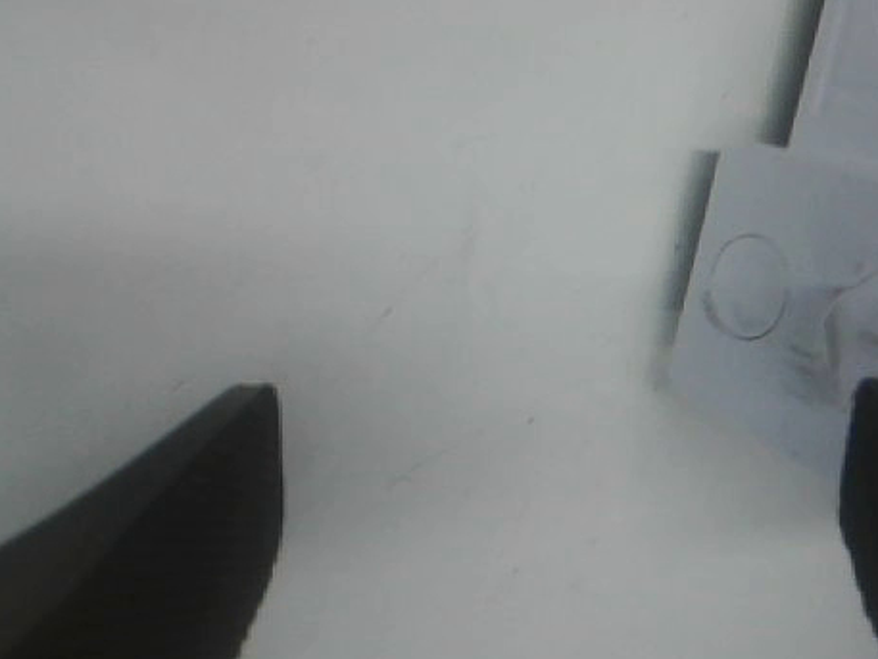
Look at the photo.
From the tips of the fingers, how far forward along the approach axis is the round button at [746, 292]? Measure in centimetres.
~20.3 cm

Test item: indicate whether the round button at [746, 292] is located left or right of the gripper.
right

